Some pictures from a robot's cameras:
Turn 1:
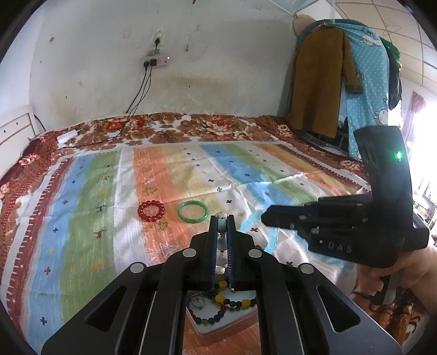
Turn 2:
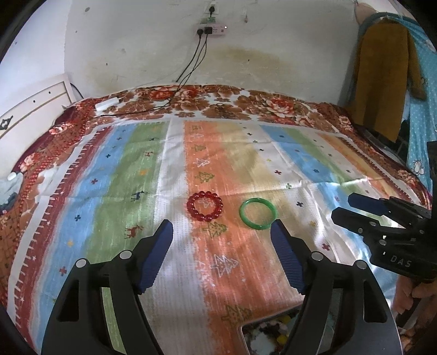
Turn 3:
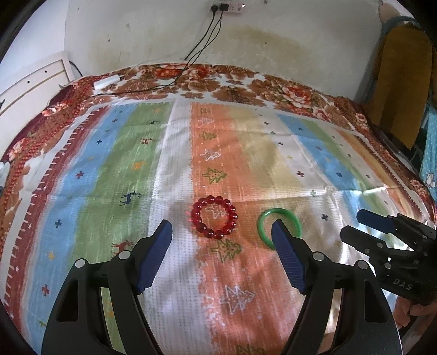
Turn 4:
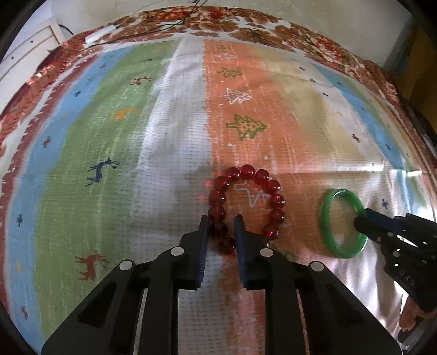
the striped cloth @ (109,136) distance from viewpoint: 0.143 m
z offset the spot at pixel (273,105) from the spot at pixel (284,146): 0.035 m
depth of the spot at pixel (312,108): 0.215 m
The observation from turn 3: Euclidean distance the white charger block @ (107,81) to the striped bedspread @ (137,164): 0.680 m
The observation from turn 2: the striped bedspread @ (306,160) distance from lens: 0.496 m
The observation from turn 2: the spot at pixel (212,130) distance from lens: 0.570 m
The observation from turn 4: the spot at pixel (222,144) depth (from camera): 0.157 m
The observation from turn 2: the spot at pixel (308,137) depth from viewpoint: 0.685 m
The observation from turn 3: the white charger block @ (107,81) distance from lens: 0.579 m
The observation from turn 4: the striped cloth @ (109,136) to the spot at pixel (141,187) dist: 0.078 m
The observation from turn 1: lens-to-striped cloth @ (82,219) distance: 0.291 m
